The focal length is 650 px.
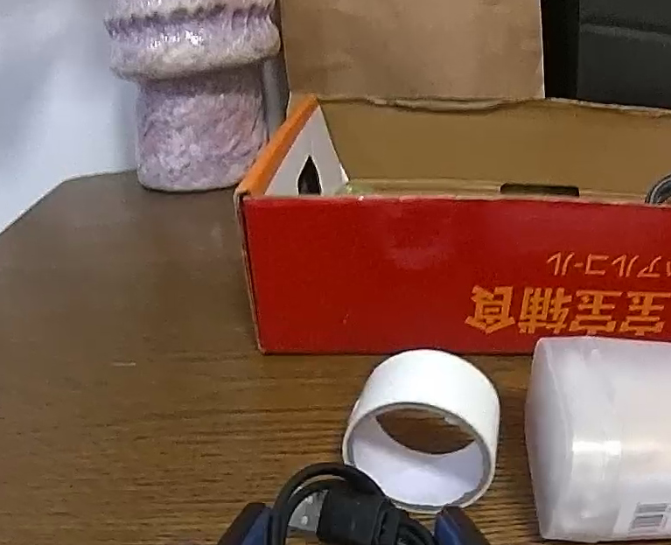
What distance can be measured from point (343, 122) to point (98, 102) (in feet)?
0.885

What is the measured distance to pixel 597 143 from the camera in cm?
44.3

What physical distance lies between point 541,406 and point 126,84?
0.514m

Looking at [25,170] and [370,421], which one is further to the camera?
[25,170]

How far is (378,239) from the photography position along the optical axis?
246mm

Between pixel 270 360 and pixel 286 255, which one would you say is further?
pixel 270 360

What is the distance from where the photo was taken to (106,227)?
442mm

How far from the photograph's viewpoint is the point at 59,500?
0.201 m

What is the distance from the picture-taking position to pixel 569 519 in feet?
0.525

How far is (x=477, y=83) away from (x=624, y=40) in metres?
0.120

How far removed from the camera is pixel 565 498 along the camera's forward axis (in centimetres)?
15.9

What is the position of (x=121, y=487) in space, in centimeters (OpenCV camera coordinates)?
(-7.4, 7.2, 20.7)

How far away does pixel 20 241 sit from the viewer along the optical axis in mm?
437

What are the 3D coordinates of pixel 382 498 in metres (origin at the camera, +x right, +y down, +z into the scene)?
(0.011, 0.053, 0.147)

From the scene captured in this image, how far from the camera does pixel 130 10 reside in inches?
16.84

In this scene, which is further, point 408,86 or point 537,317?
point 408,86

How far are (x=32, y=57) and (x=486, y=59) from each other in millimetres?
418

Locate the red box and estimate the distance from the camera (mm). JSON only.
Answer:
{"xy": [580, 288], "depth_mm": 247}
